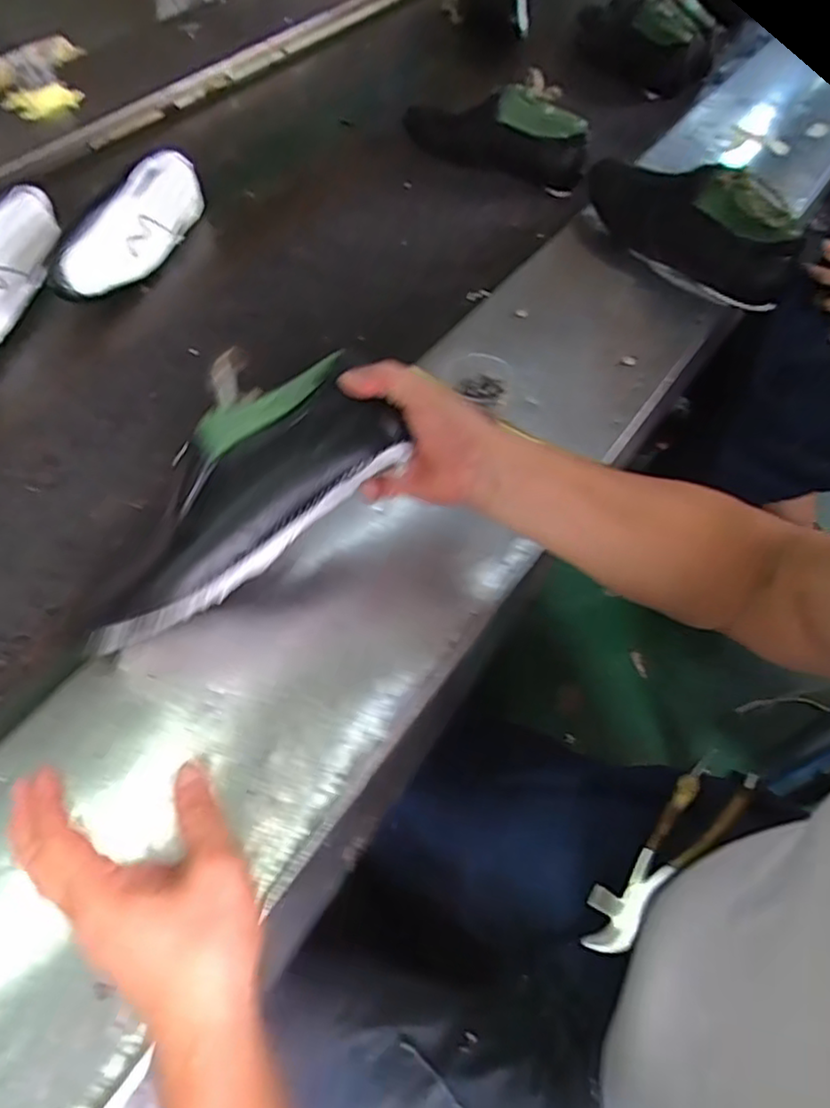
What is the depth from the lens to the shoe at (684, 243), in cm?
74.5
